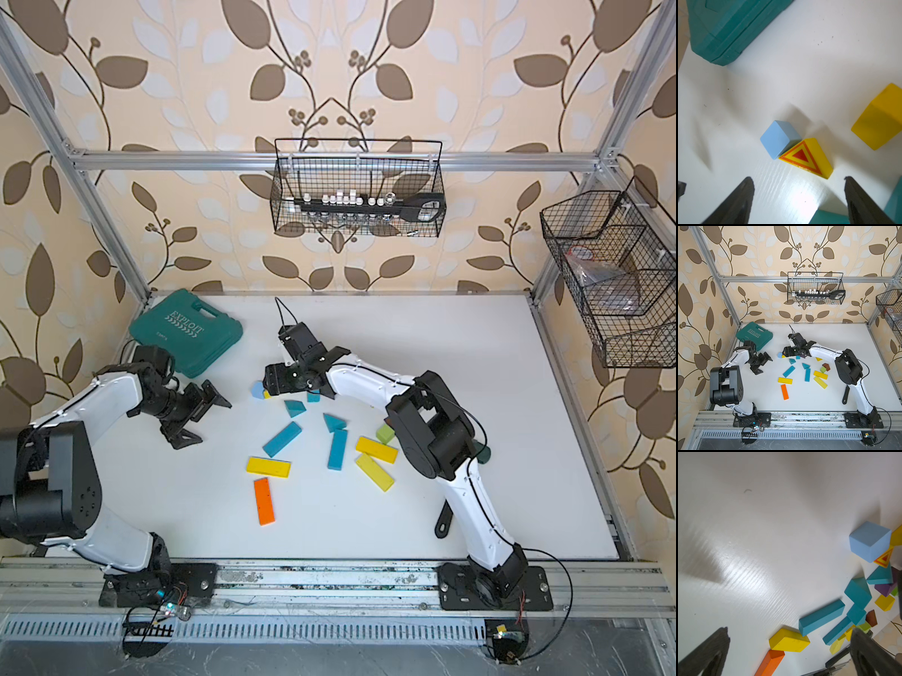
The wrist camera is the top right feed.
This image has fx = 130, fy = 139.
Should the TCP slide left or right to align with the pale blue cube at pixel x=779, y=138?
Left.
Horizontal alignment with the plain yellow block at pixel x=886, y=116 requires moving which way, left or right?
Right.
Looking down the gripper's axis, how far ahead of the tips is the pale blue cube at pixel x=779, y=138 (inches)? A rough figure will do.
2 in.
